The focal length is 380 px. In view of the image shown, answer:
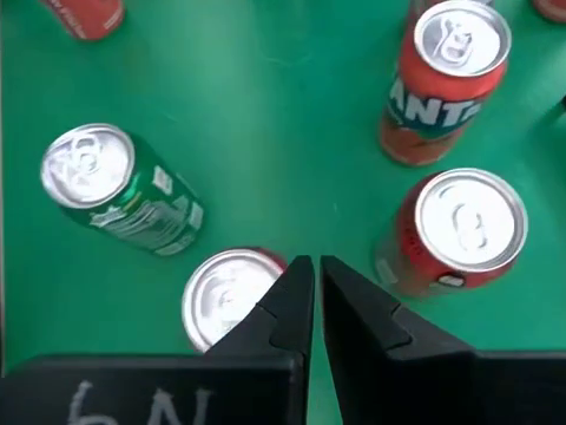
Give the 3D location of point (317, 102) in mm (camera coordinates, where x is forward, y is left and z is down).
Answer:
(358, -33, -103)

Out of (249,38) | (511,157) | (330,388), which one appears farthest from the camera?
(249,38)

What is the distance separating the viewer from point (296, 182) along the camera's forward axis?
0.337m

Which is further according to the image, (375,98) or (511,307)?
(375,98)

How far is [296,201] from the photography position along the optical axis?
13.08 inches

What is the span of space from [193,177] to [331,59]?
0.572 ft

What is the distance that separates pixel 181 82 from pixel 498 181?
30.2 cm

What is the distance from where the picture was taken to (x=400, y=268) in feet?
0.759

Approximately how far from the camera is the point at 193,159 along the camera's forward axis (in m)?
0.353

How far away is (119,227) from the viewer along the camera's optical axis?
9.19 inches

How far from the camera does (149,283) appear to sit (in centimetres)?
32.4

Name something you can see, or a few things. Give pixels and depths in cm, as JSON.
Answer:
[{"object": "orange Fanta can", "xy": [443, 77], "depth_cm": 21.9}, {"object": "green can", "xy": [122, 188], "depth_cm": 21.6}, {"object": "red can", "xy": [456, 234], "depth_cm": 19.0}]

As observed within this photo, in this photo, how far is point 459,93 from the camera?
0.735 ft

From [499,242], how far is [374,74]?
22.7cm

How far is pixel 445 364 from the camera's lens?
0.129 feet

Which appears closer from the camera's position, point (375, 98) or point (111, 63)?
point (375, 98)

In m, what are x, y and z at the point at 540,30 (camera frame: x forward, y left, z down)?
(0.356, -0.244, -0.172)

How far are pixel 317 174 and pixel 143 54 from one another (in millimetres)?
224
